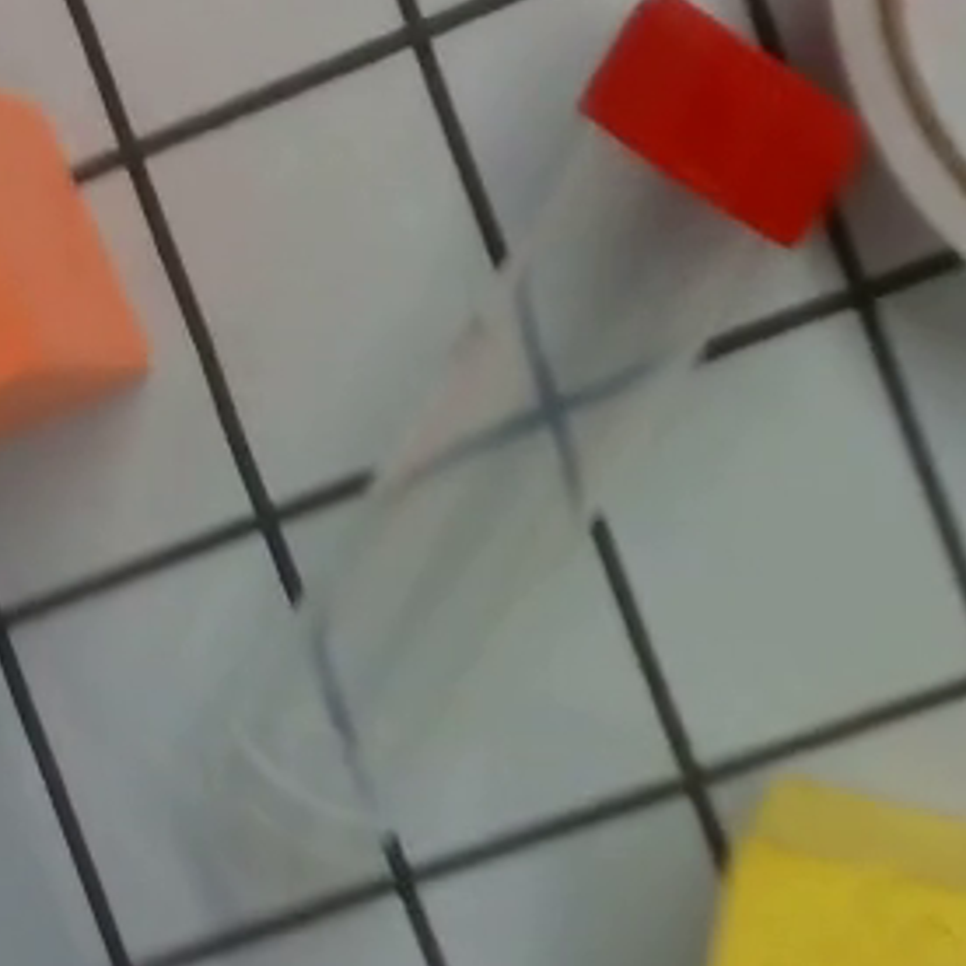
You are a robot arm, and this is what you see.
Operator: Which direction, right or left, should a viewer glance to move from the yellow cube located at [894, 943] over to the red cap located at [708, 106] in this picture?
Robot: left
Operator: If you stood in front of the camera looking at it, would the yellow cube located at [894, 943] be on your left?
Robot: yes
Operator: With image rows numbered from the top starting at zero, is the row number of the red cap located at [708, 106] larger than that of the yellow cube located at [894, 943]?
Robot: no
